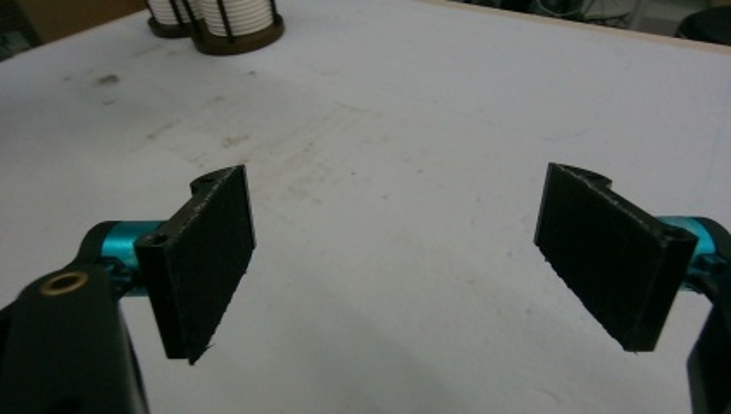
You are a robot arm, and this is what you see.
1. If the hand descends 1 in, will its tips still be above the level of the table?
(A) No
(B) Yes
B
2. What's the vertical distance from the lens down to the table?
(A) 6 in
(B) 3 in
A
